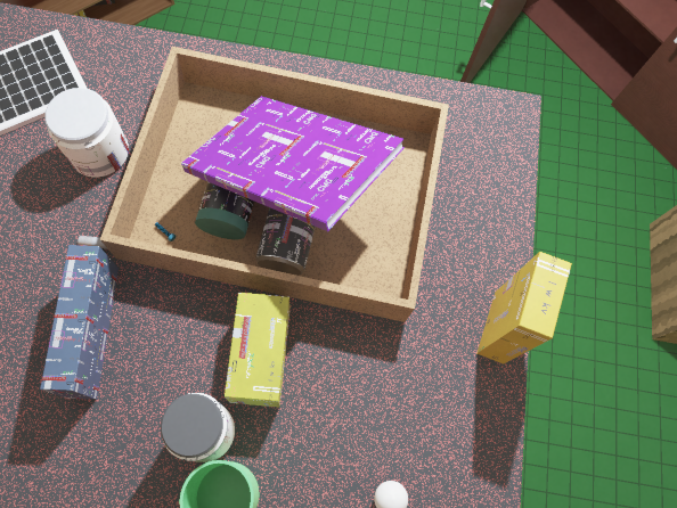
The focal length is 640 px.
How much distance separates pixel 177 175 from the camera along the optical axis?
902mm

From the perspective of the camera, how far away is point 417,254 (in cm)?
81.0

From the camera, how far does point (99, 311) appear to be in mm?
789

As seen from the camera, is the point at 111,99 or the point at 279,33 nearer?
the point at 111,99

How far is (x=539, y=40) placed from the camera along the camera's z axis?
2.002 meters

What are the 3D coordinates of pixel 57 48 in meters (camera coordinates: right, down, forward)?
(-0.424, -0.310, 0.942)

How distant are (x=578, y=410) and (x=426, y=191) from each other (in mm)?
1052

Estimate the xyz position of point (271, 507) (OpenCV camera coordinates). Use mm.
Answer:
(-80, 303, 776)

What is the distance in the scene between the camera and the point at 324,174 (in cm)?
74.9

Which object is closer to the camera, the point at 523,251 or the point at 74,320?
the point at 74,320

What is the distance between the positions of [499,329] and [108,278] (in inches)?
19.45

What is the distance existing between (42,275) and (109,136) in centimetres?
20.7

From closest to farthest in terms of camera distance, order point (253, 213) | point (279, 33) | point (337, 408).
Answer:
point (337, 408) < point (253, 213) < point (279, 33)

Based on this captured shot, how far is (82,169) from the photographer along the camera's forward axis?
869mm

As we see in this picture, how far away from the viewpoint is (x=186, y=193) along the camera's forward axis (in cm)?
89.5

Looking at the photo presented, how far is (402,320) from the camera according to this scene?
852 mm

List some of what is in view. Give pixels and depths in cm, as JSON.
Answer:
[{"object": "ball", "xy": [391, 499], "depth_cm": 75.0}, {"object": "box", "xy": [80, 324], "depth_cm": 74.0}, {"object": "mug", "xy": [219, 502], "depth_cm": 77.0}, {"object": "jar", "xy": [87, 132], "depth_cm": 79.8}]

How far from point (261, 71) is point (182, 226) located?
24.4cm
